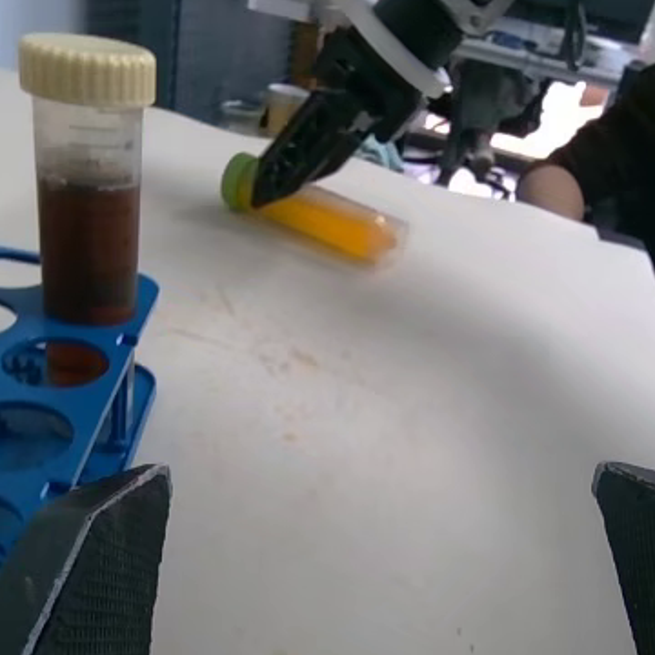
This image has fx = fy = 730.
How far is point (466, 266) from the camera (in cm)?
45.5
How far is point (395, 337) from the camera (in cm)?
35.4
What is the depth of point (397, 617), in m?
0.205
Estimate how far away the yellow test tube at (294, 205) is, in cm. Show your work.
Real span ≈ 11.3 cm
Edges: (225, 175), (393, 249)
Span in pixels = sqrt((393 - 225)^2 + (249 - 175)^2) = 184 px
Distance from the camera = focal length * real span / span in pixels = 730 * 11.3 / 184 = 44.8 cm
